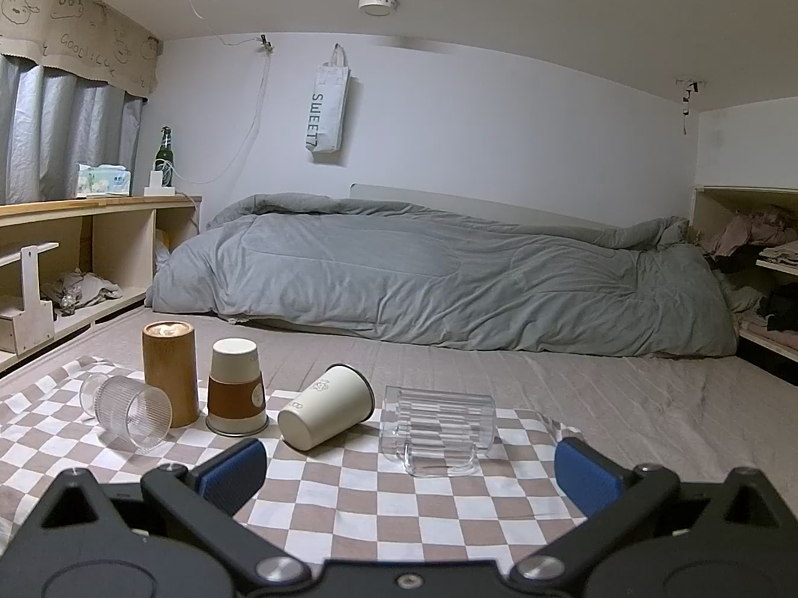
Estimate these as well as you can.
Input: A point further along the ray from the white paper cup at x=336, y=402 past the brown cylinder at x=166, y=340 lies on which side of the brown cylinder at x=166, y=340, right or left?
Output: left
Input: Moving the center of a region of interest from the white paper cup over to the brown cylinder at x=166, y=340, is the horizontal move to the right or left?
Output: left
